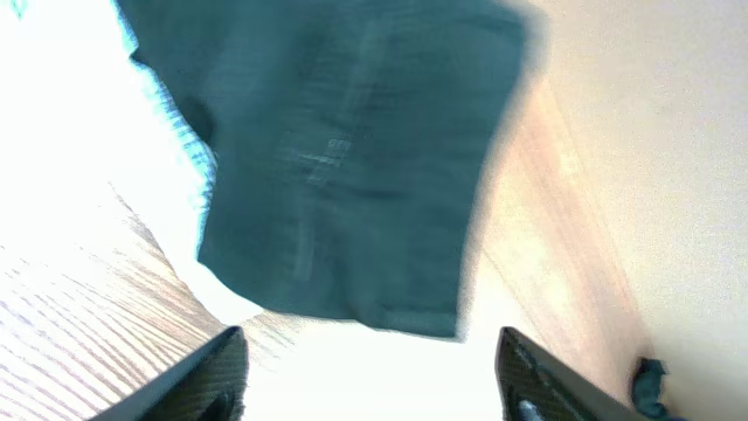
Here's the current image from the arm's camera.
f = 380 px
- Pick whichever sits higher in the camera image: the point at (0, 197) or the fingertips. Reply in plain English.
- The point at (0, 197) is higher in the camera image.
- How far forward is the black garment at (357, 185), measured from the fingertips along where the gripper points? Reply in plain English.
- The forward offset of the black garment at (357, 185) from the gripper's fingertips along the tool axis is 9.5 centimetres.
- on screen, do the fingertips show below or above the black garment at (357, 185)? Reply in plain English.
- In the image, the fingertips are below the black garment at (357, 185).
